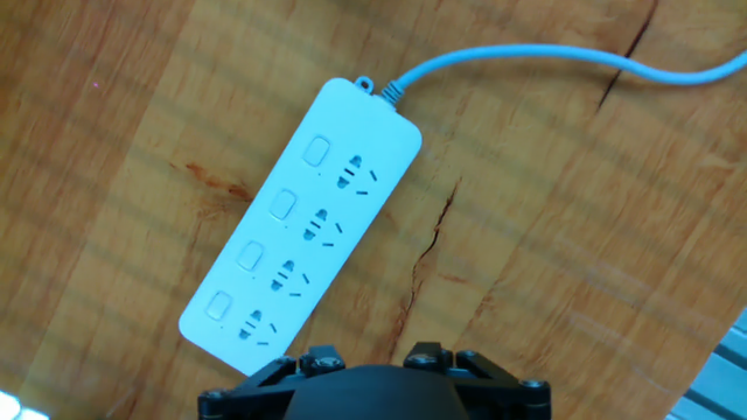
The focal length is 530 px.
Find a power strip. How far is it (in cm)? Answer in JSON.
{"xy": [354, 146], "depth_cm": 34.3}
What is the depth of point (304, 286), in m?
0.361
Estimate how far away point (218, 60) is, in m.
0.363
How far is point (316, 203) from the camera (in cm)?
35.1
